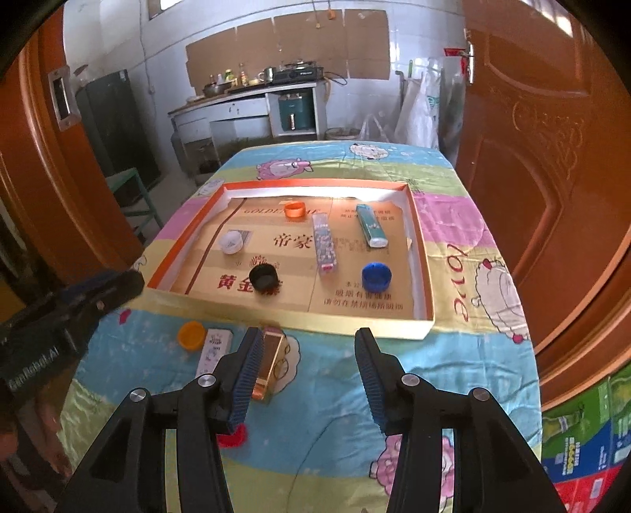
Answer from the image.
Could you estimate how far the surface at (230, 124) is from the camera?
Maybe 1.71 meters.

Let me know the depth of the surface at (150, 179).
The surface at (150, 179) sits about 2.19 meters away.

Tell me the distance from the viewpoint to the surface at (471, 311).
Somewhere near 0.21 meters.

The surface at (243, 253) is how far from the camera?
It's 0.29 meters away.

